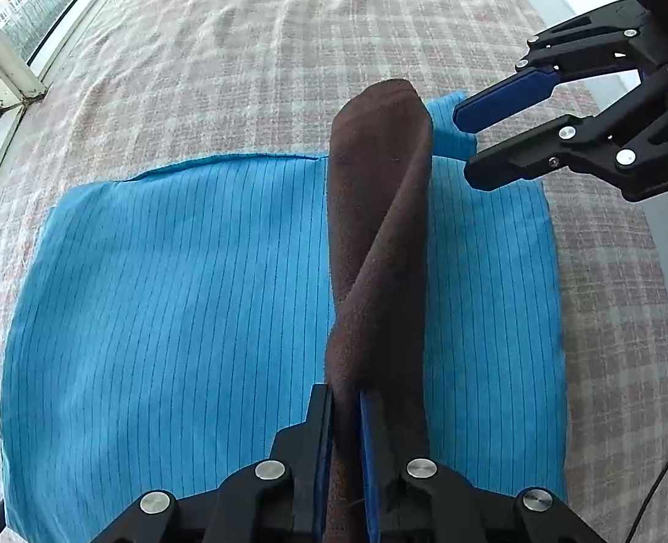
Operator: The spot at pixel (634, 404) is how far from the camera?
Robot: roughly 17.9 cm
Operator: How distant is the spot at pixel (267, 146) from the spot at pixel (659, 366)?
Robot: roughly 33.2 cm
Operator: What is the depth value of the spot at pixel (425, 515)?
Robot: roughly 6.7 cm
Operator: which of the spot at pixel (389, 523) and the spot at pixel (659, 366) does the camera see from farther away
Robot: the spot at pixel (659, 366)
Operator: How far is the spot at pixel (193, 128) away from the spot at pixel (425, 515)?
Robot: roughly 29.9 cm
